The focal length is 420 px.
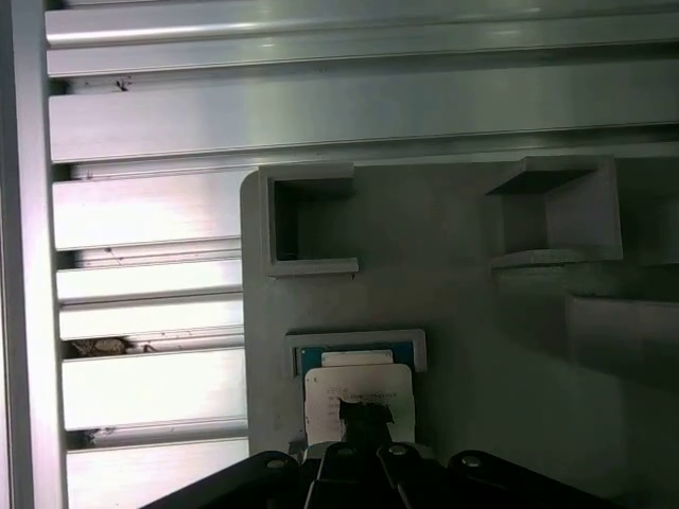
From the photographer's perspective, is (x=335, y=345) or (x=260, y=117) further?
(x=260, y=117)

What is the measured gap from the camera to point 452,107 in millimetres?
194

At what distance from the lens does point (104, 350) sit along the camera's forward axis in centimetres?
18.8

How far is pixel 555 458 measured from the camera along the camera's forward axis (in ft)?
0.60

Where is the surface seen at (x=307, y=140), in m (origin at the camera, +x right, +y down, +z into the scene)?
(-0.014, -0.055, 0.192)

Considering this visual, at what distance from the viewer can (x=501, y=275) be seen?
184mm

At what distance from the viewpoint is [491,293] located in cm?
18.3

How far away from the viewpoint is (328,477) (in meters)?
0.10

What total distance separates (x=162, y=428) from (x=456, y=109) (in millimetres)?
197

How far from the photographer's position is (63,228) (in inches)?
7.37

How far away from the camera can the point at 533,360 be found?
18.3 centimetres

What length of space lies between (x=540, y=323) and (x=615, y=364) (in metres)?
0.03

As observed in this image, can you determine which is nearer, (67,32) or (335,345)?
(335,345)

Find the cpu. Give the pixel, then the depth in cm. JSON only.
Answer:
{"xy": [346, 385], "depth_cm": 16.7}

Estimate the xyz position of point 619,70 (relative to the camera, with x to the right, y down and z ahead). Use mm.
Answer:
(133, -90, 196)

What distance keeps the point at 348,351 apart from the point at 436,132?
10.7 centimetres

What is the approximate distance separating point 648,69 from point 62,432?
0.32 metres
